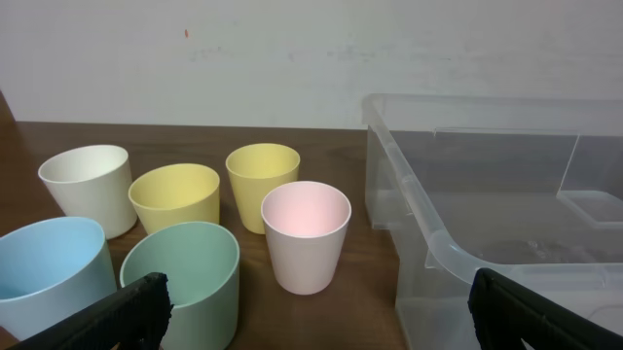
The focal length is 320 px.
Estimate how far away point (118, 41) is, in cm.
52.0
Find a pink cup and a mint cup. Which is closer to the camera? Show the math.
Pink cup: at (306, 207), depth ≈ 30.5 cm
Mint cup: at (191, 252), depth ≈ 25.3 cm
Comparison: 25.3 < 30.5
Closer to the camera: mint cup
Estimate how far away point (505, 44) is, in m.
0.519
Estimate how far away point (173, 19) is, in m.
0.502
